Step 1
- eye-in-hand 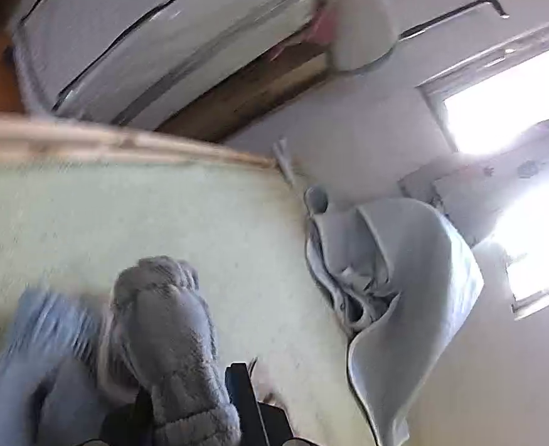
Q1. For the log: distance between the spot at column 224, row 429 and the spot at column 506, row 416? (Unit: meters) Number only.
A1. 1.767

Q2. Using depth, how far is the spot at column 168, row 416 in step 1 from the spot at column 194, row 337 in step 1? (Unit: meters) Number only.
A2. 0.021

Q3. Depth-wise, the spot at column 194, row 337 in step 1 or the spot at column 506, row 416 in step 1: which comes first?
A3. spot at column 194, row 337 in step 1

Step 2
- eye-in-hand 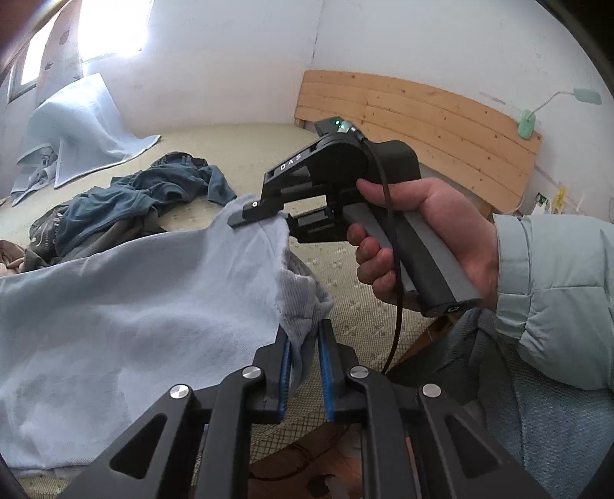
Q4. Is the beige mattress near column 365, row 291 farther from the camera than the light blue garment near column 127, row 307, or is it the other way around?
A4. beige mattress

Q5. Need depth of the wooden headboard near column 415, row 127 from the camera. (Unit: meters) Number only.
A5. 0.880

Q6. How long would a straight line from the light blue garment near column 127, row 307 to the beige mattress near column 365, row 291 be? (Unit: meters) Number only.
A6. 0.282

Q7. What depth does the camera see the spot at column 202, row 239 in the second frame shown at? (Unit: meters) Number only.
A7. 0.227

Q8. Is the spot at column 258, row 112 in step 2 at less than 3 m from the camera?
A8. Yes.

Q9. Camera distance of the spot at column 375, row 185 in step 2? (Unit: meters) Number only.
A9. 0.157

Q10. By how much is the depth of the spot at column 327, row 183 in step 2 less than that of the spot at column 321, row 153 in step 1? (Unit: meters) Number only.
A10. 1.261

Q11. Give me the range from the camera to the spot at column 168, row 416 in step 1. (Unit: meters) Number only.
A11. 0.081

